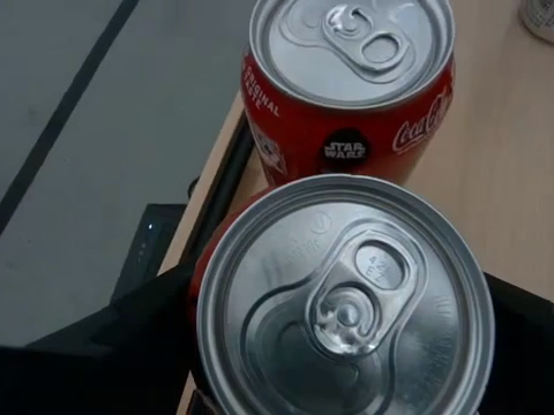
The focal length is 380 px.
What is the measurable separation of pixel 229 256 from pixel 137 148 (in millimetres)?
1378

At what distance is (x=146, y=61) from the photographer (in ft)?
4.832

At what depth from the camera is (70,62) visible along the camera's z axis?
1511 mm

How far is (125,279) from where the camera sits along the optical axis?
0.722 meters

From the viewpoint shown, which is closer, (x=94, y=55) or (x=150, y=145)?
(x=150, y=145)

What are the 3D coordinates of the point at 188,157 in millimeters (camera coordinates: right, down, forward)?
(-305, -174, 1307)

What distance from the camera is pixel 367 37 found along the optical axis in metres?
0.094

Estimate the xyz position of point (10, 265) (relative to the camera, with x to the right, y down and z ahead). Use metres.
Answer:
(-0.869, 0.191, 1.236)

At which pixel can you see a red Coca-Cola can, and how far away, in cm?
(350, 85), 9.3 cm

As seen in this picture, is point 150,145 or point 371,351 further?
point 150,145

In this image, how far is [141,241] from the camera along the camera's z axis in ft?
2.416

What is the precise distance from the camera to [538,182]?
201 millimetres

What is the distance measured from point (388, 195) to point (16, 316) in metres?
1.428

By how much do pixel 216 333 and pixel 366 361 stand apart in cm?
2.6

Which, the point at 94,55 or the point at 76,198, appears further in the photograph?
the point at 94,55

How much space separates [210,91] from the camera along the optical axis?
1390 millimetres

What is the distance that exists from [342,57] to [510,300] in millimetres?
69

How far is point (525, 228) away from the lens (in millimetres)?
193
